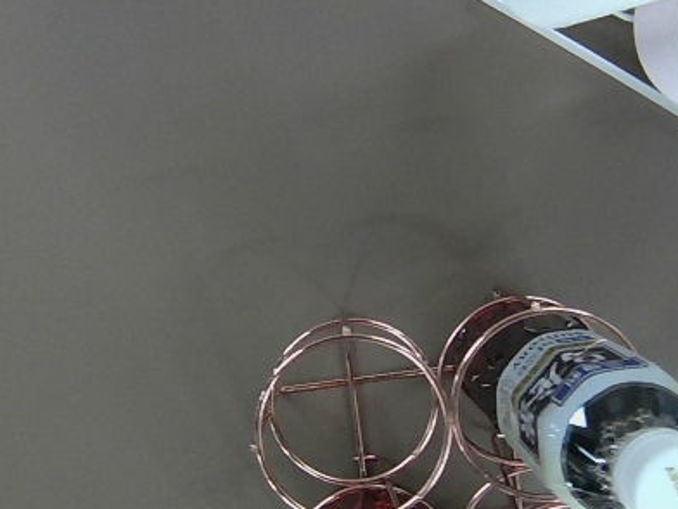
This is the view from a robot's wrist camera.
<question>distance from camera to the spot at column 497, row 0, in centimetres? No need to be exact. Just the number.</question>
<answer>44</answer>
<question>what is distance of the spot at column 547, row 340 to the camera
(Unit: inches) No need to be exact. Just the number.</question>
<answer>14</answer>
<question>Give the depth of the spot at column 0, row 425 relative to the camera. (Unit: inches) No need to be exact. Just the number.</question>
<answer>18</answer>
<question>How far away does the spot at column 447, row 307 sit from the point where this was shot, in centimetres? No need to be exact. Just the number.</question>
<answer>45</answer>
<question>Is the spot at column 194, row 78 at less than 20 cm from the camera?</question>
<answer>Nope.</answer>
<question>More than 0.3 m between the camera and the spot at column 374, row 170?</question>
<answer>Yep.</answer>
